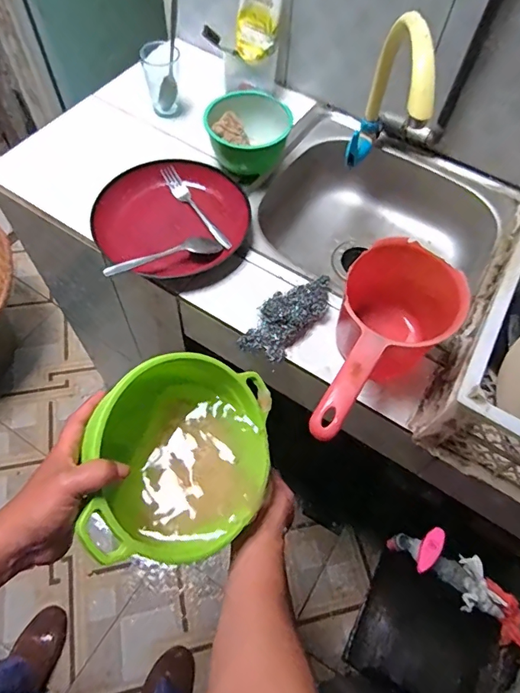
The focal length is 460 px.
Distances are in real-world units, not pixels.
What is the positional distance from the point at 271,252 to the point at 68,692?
1.166 meters

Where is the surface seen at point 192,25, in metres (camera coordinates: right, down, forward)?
(-0.130, -0.622, 0.871)

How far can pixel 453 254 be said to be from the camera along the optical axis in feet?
2.717

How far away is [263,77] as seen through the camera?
817 mm

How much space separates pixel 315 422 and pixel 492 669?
45.1 cm

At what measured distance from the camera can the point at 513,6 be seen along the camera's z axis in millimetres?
574

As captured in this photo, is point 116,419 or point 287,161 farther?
point 287,161

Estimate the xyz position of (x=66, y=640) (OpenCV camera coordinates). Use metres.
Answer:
(-0.491, 0.745, 1.174)

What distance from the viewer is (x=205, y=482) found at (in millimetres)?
523

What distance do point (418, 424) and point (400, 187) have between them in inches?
27.27

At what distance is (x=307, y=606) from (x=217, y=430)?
943mm

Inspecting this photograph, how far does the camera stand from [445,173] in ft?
2.632

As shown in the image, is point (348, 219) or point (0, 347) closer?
point (348, 219)

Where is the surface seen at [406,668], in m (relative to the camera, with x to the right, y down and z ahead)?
(0.280, 0.616, 0.881)

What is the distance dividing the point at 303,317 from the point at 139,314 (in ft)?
1.341

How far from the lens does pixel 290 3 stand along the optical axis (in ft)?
2.363

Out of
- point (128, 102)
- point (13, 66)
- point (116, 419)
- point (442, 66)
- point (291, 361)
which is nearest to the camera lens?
point (116, 419)

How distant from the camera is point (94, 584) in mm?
1236

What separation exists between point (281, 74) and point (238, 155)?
0.796 ft

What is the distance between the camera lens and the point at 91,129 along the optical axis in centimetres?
80.9

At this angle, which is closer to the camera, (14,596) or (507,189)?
(507,189)

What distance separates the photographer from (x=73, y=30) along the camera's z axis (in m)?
1.374

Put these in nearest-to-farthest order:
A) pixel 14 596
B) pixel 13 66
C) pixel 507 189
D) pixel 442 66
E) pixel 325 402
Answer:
1. pixel 325 402
2. pixel 442 66
3. pixel 507 189
4. pixel 14 596
5. pixel 13 66
